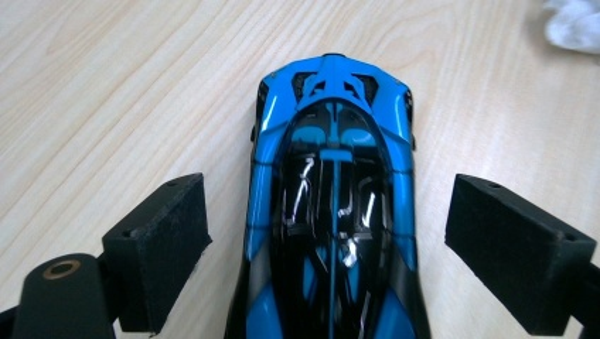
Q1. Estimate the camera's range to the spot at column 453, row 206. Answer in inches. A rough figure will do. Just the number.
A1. 4

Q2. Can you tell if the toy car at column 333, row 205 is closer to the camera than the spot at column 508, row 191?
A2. No.

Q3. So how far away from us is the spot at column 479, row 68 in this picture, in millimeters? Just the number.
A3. 163

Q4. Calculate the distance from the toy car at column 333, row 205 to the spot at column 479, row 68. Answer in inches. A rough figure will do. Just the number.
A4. 5

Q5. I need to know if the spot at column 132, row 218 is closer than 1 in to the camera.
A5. No.

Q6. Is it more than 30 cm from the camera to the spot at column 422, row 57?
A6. No.

